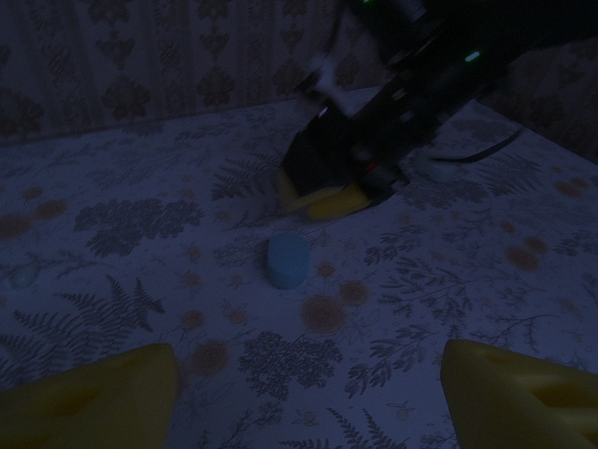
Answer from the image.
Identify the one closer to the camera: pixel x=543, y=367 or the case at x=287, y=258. Pixel x=543, y=367
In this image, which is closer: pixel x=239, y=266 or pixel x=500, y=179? Pixel x=239, y=266
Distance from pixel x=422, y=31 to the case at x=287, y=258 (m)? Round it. 0.22 m
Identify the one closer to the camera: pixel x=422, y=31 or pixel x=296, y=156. Pixel x=422, y=31
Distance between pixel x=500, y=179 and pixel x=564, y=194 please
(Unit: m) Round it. 0.10 m
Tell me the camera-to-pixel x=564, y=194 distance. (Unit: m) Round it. 0.54 m
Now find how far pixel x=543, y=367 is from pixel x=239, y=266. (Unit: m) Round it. 0.32 m
